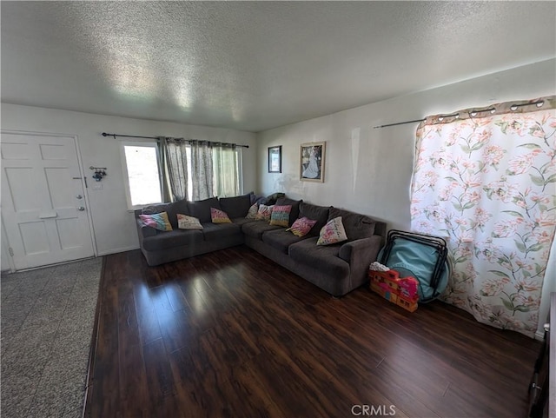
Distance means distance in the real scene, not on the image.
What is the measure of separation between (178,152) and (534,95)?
15.3 ft

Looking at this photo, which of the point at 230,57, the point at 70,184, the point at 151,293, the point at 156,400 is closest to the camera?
the point at 156,400

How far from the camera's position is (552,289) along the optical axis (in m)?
1.75

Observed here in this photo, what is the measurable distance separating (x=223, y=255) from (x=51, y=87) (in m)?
2.92

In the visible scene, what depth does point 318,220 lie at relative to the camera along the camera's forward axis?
11.3 ft

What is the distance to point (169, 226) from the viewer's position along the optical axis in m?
3.56

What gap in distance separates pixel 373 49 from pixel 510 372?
2572 mm

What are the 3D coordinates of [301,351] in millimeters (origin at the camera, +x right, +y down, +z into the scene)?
(196, 1169, 1730)

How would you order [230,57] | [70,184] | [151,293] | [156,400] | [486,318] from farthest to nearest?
[70,184] → [151,293] → [486,318] → [230,57] → [156,400]

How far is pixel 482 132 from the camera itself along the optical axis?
77.5 inches

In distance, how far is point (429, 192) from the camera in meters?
2.36

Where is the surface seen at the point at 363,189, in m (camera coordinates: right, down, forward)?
(1.24, -0.28, 3.06)

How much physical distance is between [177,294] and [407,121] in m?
3.44

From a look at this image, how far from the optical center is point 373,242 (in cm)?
269

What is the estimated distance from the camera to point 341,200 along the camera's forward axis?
3.38 meters

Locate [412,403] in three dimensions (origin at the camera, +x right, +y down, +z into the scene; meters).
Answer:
(0.86, 1.24, 1.35)

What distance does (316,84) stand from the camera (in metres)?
2.20

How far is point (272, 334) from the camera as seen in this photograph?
6.29 ft

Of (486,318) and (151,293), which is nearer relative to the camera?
(486,318)

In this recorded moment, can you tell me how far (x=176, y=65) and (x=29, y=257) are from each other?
3.68 meters

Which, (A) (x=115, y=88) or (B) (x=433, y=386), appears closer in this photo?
(B) (x=433, y=386)

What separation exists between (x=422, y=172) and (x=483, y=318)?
1.56 metres

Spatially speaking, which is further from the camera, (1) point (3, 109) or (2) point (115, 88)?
(1) point (3, 109)
